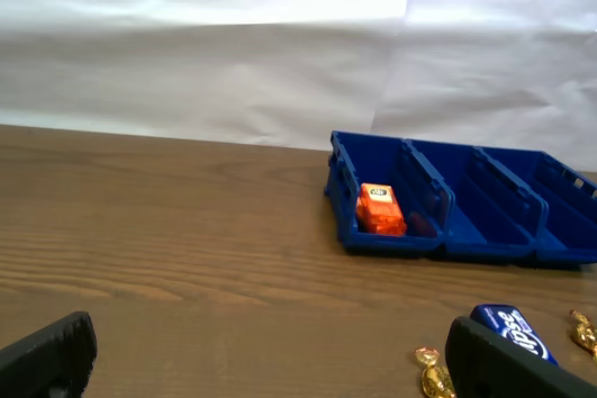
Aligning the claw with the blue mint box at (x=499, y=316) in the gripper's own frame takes 19cm right and 15cm down.
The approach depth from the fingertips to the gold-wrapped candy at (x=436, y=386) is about 11cm.
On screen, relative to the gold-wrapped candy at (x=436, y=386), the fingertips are higher.
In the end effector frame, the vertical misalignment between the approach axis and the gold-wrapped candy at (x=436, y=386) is 16cm down.
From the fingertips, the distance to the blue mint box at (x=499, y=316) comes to 29cm.
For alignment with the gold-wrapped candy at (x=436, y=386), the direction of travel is right.
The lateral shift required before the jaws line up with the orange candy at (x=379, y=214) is 11cm right.
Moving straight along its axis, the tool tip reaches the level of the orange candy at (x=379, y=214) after 28cm.
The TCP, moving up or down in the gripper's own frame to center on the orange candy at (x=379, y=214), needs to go 11cm down.
